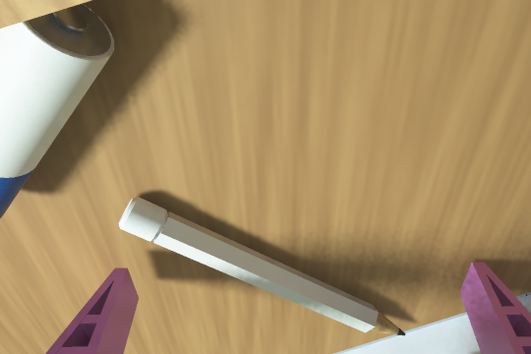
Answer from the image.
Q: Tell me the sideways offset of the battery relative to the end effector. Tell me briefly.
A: That's 5.1 centimeters to the left.
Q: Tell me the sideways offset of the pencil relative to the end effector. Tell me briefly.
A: That's 1.6 centimeters to the left.
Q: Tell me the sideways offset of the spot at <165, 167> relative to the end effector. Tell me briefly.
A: That's 3.7 centimeters to the left.
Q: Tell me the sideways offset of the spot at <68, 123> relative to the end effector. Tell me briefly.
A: That's 5.8 centimeters to the left.
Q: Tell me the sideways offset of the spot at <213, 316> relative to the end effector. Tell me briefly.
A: That's 3.3 centimeters to the left.
